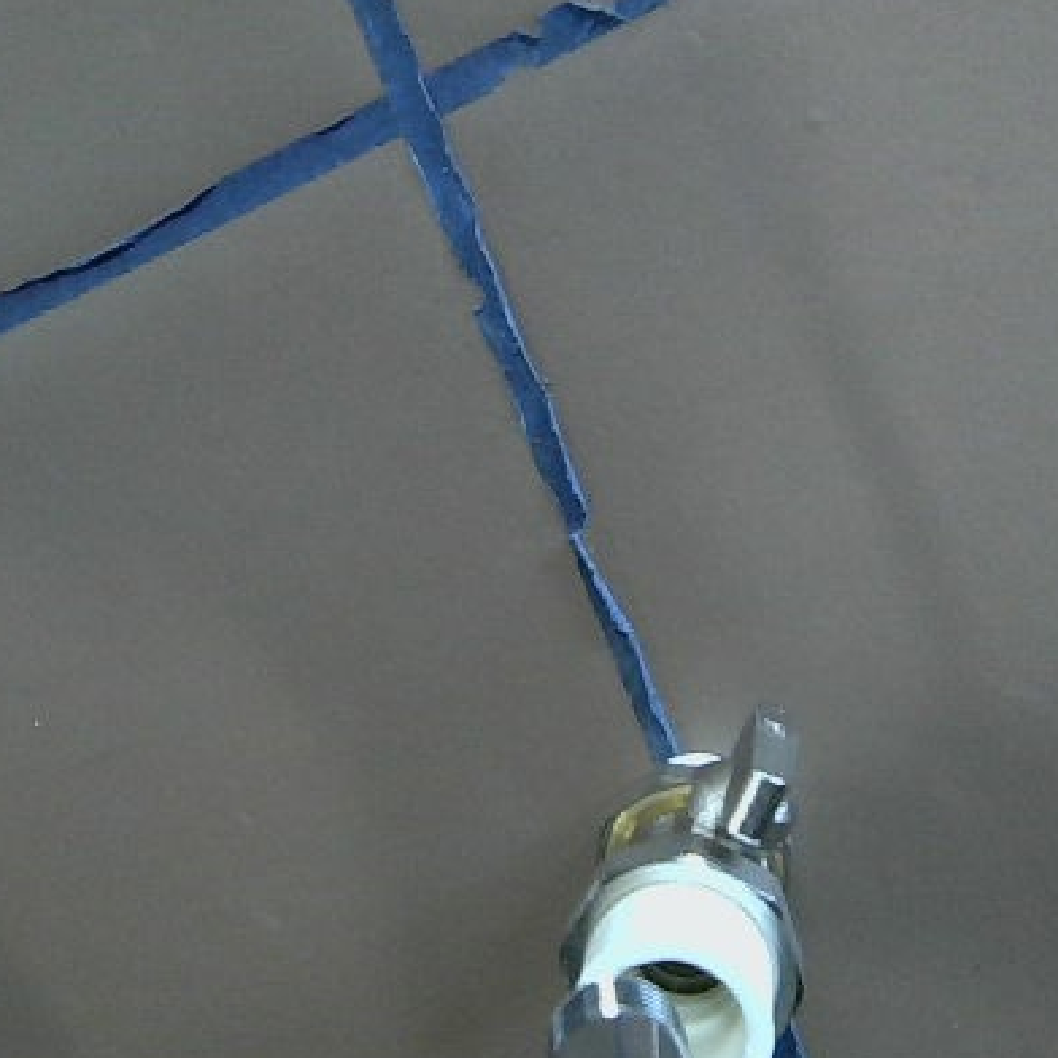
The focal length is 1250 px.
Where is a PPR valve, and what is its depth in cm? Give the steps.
Position in the image: (684, 910)
Edge pixels: (578, 914), (788, 911)
Span in the image = √((788 - 578)² + (914 - 911)²) = 210 px
True span ≈ 3.6 cm
Depth = focal length · true span / span in the image = 1250 · 3.6 / 210 = 21.4 cm
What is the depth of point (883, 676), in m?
0.281
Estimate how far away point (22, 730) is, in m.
0.330
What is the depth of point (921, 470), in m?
0.273
